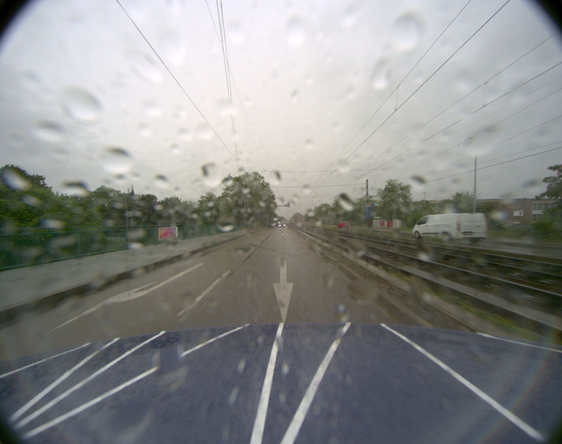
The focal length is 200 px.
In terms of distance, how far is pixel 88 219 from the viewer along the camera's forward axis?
30.6 meters

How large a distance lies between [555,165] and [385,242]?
3351 centimetres

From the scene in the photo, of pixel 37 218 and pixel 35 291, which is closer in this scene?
pixel 35 291

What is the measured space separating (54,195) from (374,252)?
39796 millimetres

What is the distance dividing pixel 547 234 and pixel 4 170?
322 ft

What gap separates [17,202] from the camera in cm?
2596

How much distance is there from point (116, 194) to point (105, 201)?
27.9 feet

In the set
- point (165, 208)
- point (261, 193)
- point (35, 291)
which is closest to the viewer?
point (35, 291)

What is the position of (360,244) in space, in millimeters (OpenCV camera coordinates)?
(5489, 1423, 13851)

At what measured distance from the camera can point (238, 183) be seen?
4903 cm

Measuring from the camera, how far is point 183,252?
431 inches

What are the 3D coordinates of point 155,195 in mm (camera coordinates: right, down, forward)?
(-50188, -11203, 78142)

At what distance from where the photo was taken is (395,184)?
57.4m

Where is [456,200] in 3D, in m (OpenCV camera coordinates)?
(35.99, -4.84, 40.67)

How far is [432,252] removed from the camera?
405 inches

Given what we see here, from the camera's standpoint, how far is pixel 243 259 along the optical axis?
356 inches

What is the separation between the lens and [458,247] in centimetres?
1103

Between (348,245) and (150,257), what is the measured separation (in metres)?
11.6

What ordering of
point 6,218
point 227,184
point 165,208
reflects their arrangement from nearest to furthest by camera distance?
point 6,218, point 227,184, point 165,208

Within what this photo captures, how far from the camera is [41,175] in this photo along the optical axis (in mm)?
57124

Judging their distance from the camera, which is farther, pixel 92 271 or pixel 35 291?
pixel 92 271

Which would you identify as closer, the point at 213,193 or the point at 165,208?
the point at 213,193

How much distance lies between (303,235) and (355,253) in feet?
39.7
